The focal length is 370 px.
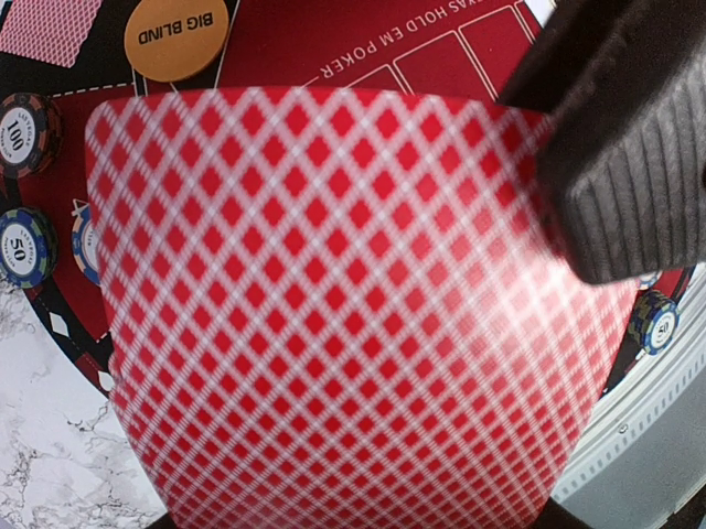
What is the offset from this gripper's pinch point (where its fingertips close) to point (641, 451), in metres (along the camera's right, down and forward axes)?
(0.295, 0.135, 0.190)

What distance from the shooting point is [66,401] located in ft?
0.573

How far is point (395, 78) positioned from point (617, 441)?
348 mm

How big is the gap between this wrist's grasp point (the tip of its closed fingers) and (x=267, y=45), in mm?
161

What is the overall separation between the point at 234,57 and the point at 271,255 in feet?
0.468

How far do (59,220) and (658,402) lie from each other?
0.472 m

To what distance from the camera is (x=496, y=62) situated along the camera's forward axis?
15.1 cm

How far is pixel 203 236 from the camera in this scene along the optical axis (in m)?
0.033

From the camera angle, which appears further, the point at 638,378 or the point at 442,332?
the point at 638,378

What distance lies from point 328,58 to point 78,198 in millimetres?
134

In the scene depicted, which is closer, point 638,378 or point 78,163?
point 78,163

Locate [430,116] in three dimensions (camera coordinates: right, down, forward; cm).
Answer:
(0.6, -1.4, 3.2)

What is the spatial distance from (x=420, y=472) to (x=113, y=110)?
2.22 inches

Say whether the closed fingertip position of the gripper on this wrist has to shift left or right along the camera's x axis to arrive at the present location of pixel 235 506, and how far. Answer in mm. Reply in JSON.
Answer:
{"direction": "left", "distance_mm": 20}

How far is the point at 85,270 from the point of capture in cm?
13.9

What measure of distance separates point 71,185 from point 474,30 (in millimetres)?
206

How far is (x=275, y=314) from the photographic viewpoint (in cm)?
3.6

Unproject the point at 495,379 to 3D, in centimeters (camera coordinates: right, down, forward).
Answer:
(1.6, 1.3, 4.1)

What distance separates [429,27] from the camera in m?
0.142

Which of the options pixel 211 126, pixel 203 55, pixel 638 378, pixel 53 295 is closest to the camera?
pixel 211 126

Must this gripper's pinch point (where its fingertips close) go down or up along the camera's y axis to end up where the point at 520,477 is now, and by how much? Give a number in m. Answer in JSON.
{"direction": "up", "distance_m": 0.022}

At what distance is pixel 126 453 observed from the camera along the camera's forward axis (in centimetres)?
19.2

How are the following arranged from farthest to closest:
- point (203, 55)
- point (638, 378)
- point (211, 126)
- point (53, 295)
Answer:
point (638, 378)
point (53, 295)
point (203, 55)
point (211, 126)

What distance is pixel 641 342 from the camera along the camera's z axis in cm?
19.9

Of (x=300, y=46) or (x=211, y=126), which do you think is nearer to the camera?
(x=211, y=126)

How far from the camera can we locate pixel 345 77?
0.476ft

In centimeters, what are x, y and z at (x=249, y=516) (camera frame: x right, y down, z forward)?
(-1.7, 3.8, 4.7)
